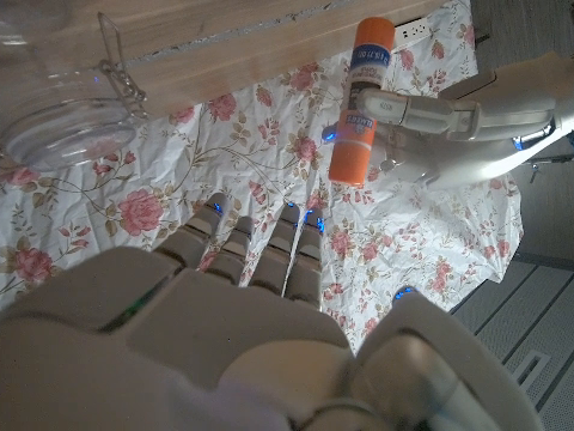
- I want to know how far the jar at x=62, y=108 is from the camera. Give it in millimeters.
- approximately 160 mm
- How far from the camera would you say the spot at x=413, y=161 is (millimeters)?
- approximately 231 mm
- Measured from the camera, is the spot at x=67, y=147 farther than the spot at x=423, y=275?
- no
